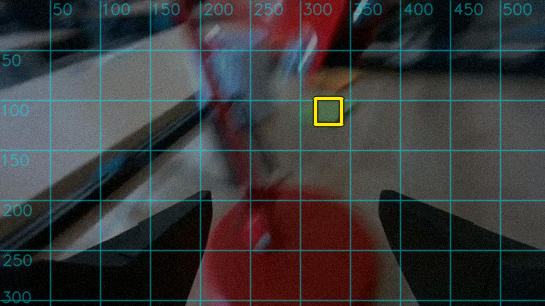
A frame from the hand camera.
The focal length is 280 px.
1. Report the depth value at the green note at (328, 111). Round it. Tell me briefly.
About 0.45 m.
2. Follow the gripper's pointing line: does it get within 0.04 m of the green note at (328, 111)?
no
